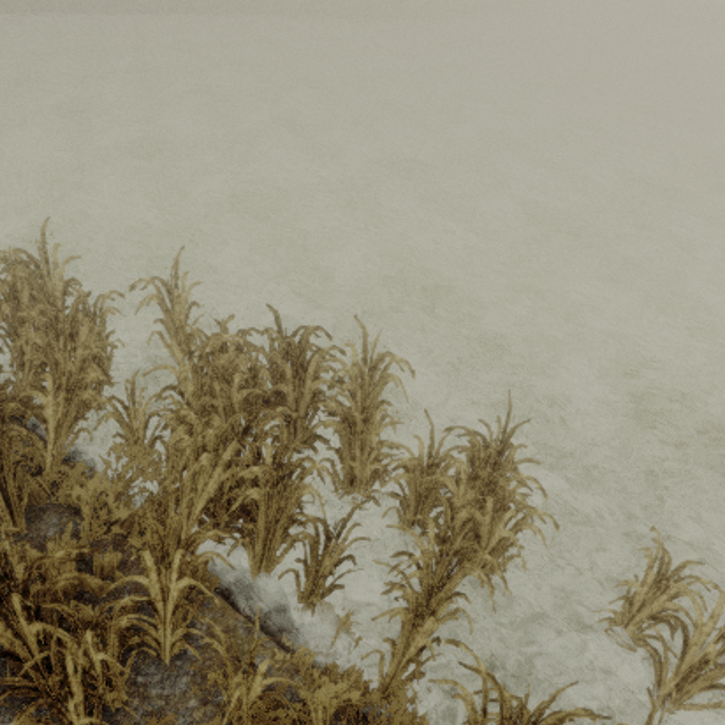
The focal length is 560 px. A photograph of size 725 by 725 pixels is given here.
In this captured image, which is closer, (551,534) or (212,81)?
(551,534)

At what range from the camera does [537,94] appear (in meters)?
29.1

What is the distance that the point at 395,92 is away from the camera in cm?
2689

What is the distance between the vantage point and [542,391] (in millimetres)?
9068

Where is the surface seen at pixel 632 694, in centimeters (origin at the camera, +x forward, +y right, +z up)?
(512, 250, -310)

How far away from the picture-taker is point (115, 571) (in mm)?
4927

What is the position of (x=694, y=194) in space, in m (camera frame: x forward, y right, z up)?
(18.52, 10.10, 5.02)

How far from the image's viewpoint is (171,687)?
423 cm

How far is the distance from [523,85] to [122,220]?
24587 mm

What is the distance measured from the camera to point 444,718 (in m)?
4.70

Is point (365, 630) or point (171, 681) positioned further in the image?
point (365, 630)

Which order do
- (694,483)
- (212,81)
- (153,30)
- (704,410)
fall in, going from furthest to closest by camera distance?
(153,30) > (212,81) > (704,410) > (694,483)

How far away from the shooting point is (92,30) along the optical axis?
3471 centimetres

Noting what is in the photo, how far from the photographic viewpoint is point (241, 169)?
54.9 feet

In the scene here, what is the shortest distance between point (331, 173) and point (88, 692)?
51.3ft

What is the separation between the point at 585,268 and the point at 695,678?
397 inches

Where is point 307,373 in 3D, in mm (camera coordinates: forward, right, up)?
(6289, -637, -155)

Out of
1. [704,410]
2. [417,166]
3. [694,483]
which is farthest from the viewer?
[417,166]

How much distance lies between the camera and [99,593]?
15.7 feet

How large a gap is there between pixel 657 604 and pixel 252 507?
12.3 ft

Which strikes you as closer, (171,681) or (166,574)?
(166,574)
